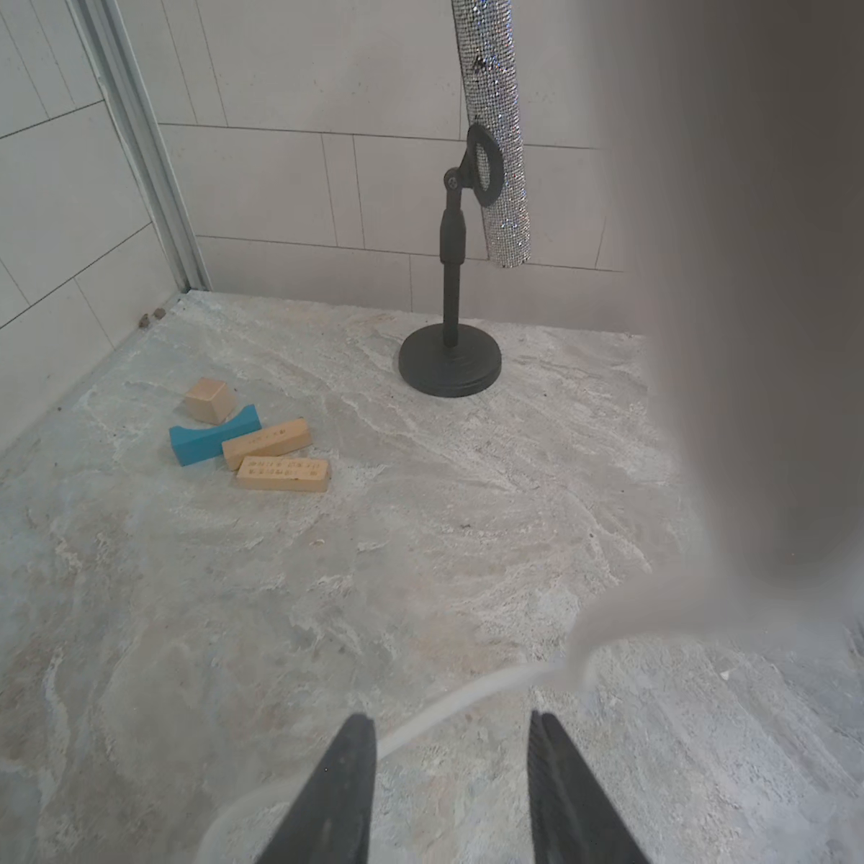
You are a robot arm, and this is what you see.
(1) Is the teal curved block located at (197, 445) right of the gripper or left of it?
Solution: Left
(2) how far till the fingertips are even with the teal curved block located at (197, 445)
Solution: About 32.1 cm
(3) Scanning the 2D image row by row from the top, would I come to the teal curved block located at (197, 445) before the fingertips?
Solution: Yes
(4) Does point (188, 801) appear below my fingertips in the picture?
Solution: Yes
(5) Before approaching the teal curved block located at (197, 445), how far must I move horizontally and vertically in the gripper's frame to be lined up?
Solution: 22.6 cm to the left; 9.9 cm down
